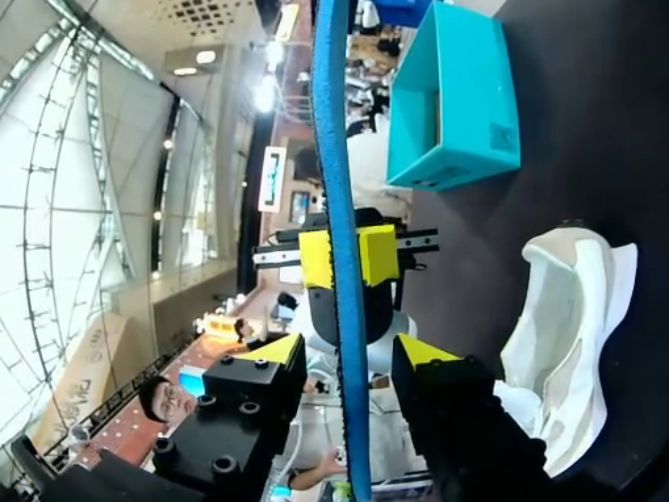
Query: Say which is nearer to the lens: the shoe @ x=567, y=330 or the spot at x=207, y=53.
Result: the shoe @ x=567, y=330
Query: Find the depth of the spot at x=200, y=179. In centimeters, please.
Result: 619.1 cm
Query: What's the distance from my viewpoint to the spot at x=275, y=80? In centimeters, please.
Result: 541.3 cm
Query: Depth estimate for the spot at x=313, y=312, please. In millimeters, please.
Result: 223 mm
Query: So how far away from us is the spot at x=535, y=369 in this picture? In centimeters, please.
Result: 18.7 cm
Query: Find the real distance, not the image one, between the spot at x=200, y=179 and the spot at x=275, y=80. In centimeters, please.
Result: 300.6 cm
